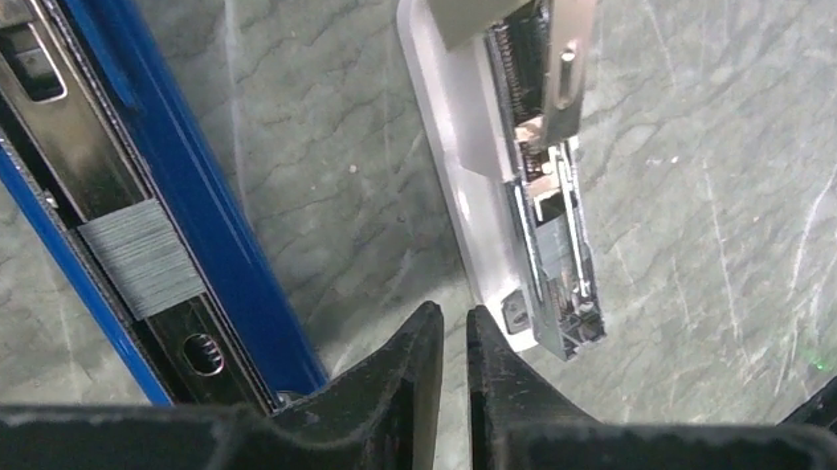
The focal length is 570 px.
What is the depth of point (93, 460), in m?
0.033
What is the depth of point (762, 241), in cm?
22.8
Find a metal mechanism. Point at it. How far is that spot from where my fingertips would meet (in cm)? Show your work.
Where the fingertips would meet: pixel (453, 313), depth ~ 14.9 cm
Metal mechanism: pixel (58, 103), depth ~ 8.5 cm
Ahead = object depth - fingertip depth = 8.5 - 14.9 = -6.4 cm
Right of the fingertips ~ -5.7 cm
Down from the fingertips ~ -3.9 cm
Distance = sqrt(ahead**2 + right**2 + down**2) = sqrt((-6.4)**2 + (-5.7)**2 + (-3.9)**2) = 9.4 cm
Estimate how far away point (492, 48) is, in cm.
10.6
